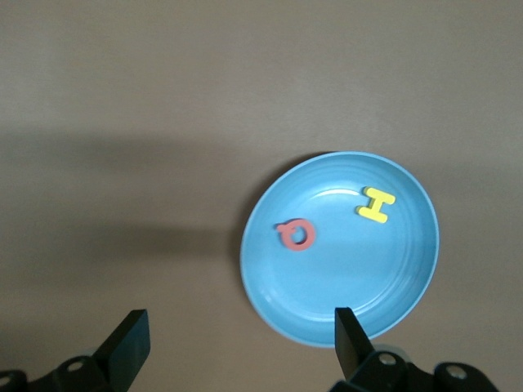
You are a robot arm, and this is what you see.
the blue plate seen at (320, 251) distance from lens: 32 cm
the blue plate seen at (320, 251) horizontal side vs hand: Right
